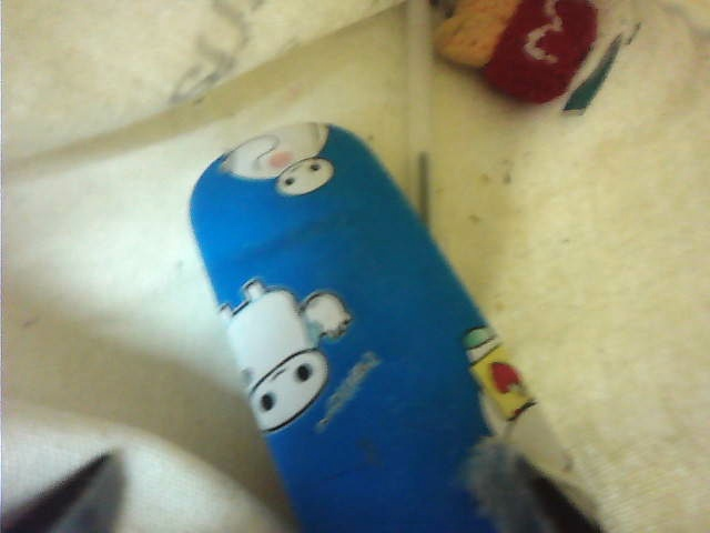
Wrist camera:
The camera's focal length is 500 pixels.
What is the depth value of point (525, 481) in millimeters? Number only. -> 92
Camera-to-point (653, 385) range in millimeters? Number only. -> 160
how far away is point (553, 369) from the camera in this shot
I need it in millimeters. Number only. -> 158
Tell me how far into the scene point (17, 275) sits, measured from the camera. I need it in millimeters. Number only. -> 151
For this image, determine the depth of point (59, 185). I need it in millimeters. Number only. -> 162
Estimate the distance from the camera to point (61, 214). I need it in millimeters. Number only. -> 159
how far away is point (680, 484) from the camera in this shot
I need it in millimeters. Number only. -> 151
